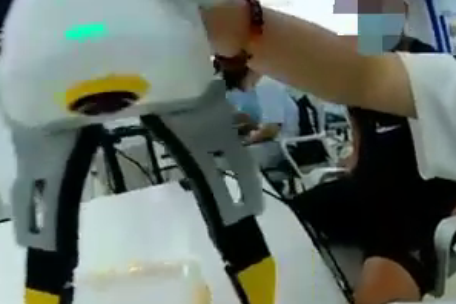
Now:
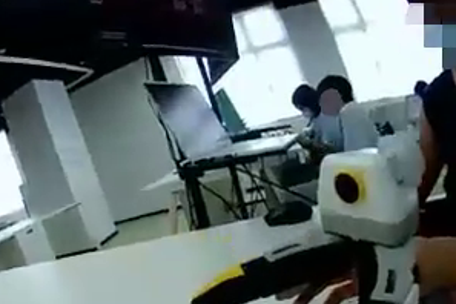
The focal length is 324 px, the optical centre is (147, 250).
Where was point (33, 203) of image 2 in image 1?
out of view
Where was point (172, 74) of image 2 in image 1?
hidden
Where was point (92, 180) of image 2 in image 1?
[7, 148]
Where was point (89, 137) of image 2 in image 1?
hidden
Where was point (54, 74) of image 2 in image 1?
out of view
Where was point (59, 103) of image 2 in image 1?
out of view
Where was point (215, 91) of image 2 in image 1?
hidden
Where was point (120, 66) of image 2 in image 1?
hidden
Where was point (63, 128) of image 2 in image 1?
out of view
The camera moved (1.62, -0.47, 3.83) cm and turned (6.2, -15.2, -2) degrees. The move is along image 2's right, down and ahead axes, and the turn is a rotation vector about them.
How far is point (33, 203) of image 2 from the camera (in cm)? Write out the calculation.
Match in image 1: out of view, so can't triangulate
Depth ≈ 438.4 cm
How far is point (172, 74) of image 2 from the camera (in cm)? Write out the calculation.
Match in image 1: hidden, so can't triangulate
Depth ≈ 391.5 cm
